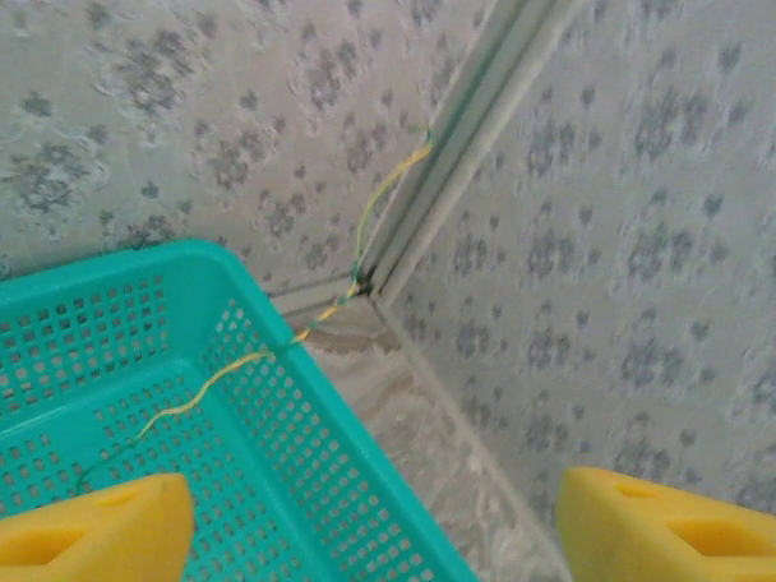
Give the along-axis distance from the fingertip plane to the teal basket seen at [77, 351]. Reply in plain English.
Along the tool axis, the teal basket seen at [77, 351] sits beyond the tool tip by 233 mm.
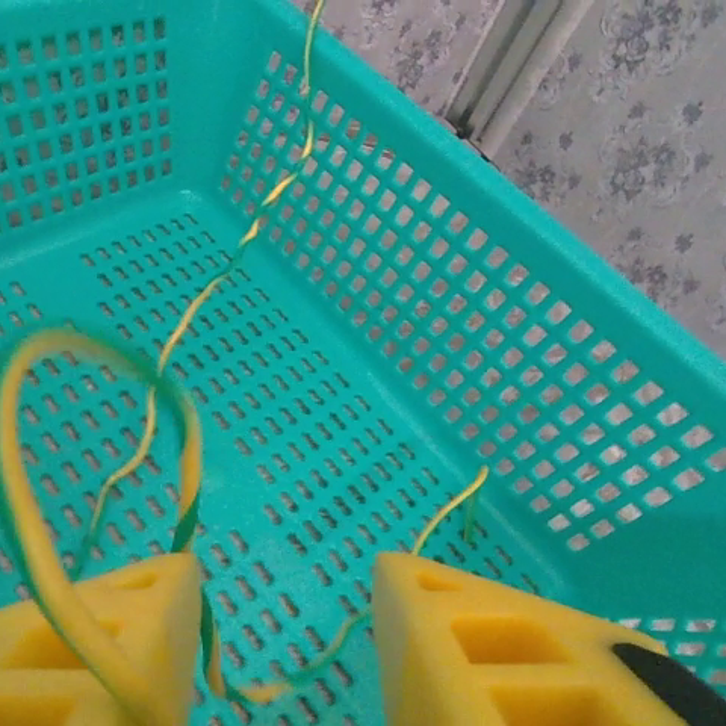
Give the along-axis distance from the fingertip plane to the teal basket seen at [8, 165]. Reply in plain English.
Along the tool axis, the teal basket seen at [8, 165] sits beyond the tool tip by 196 mm.
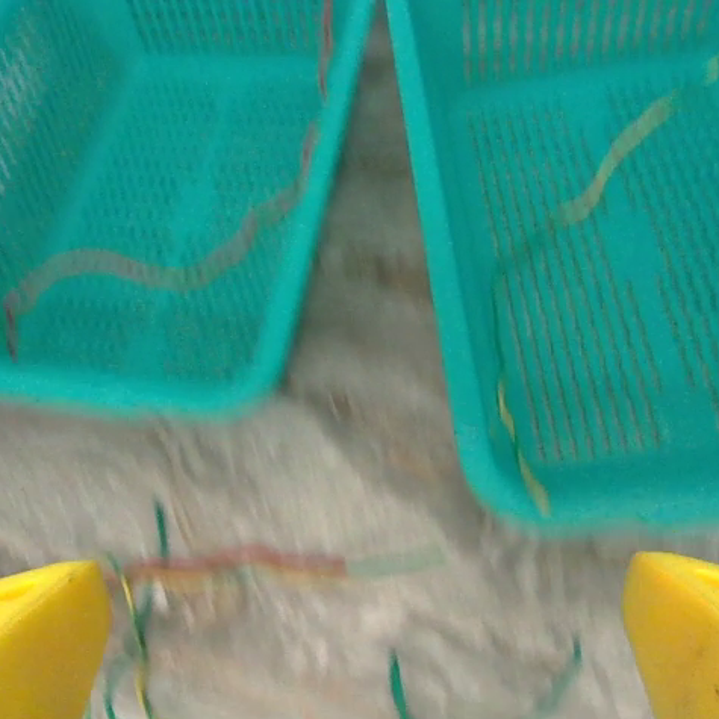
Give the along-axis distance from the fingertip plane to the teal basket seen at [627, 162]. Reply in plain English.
Along the tool axis, the teal basket seen at [627, 162] sits beyond the tool tip by 343 mm.
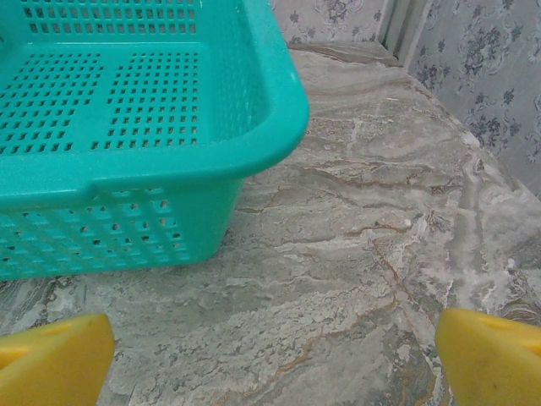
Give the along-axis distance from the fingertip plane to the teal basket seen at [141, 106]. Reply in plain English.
Along the tool axis, the teal basket seen at [141, 106] sits beyond the tool tip by 219 mm.
